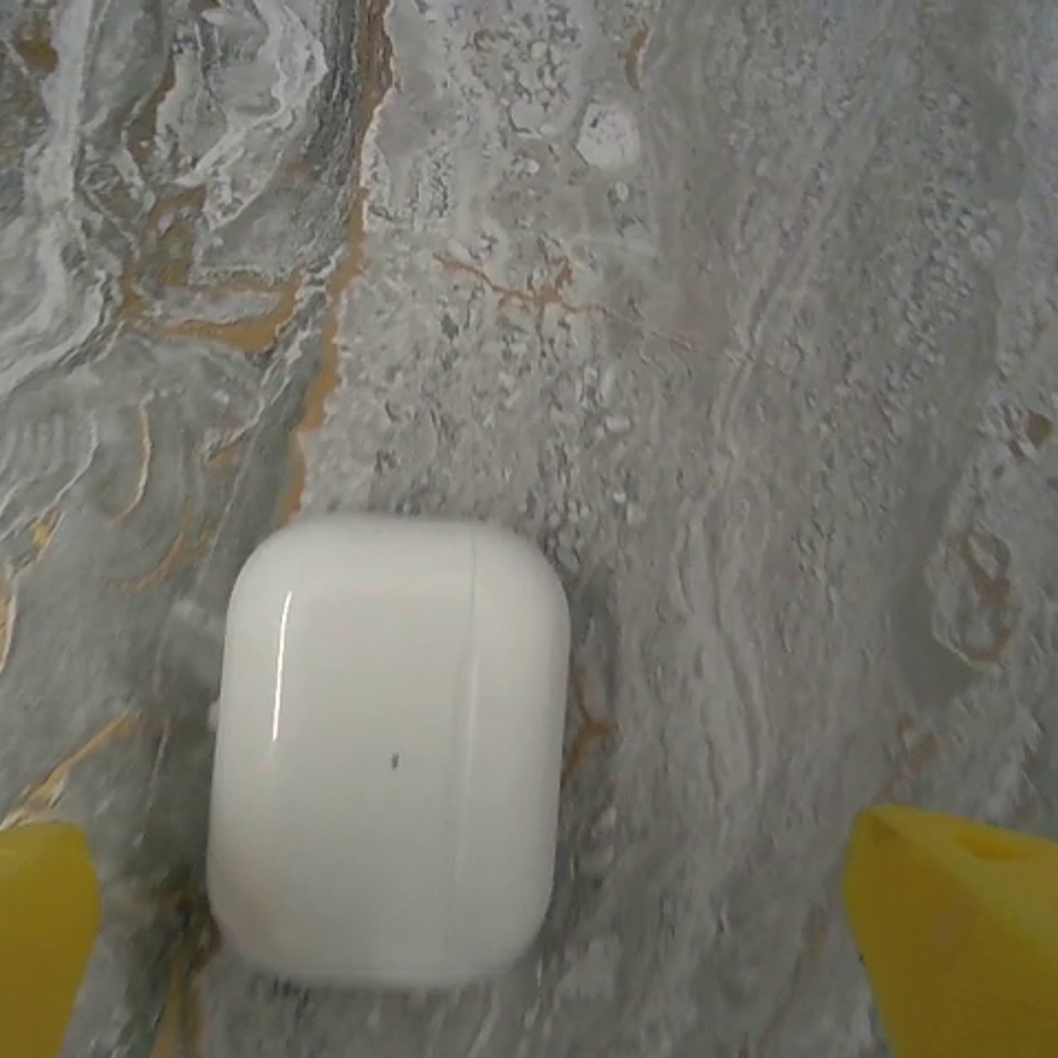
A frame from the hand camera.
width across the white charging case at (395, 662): 4.3 centimetres.
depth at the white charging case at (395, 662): 10.5 centimetres.
